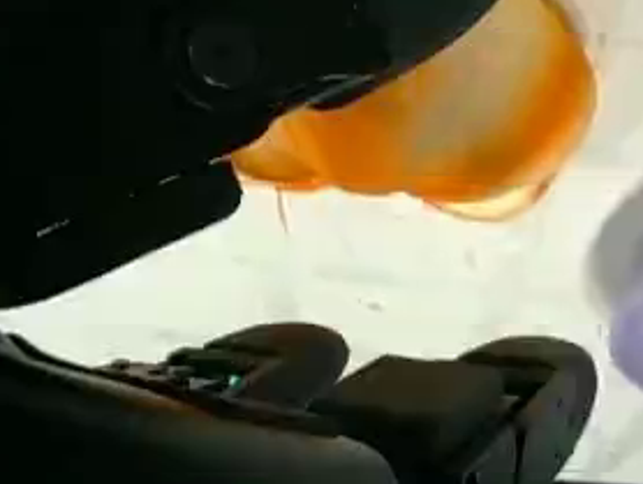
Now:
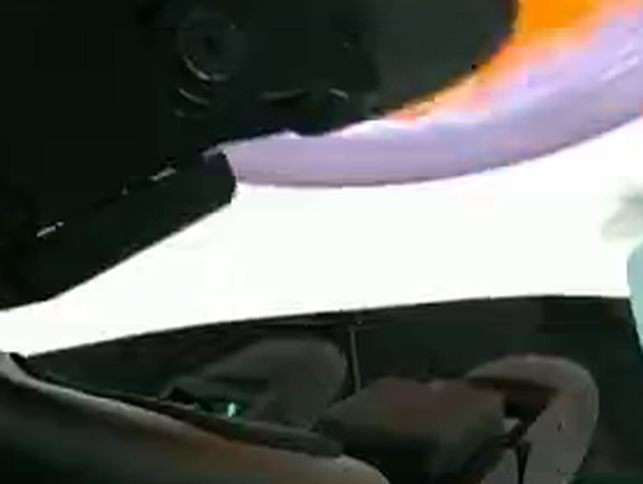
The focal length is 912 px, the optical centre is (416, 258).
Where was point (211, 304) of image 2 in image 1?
[584, 469]
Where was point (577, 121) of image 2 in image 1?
out of view
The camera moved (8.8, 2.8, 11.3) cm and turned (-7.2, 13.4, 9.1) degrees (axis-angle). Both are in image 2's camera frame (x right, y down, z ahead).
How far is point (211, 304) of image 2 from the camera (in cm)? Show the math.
Match in image 1: (584, 469)
Lens distortion: small
Corrected for the turn = (584, 469) rotated by (7.2, -13.4, -9.1) degrees = (389, 337)
Shift in x = 389 - 211 = 178 px
Pixels from centre = 389 - 416 = -27 px
Depth = (focal length · move right - pixels from centre · move ahead) / shift = (912 · 8.8 - (-27) · 11.3) / 178 = (8025.6 - (-305.1)) / 178 = 8330.7 / 178 = 46.8 cm
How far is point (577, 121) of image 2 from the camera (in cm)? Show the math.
Match in image 1: out of view, so can't triangulate
Depth ≈ 28.0 cm
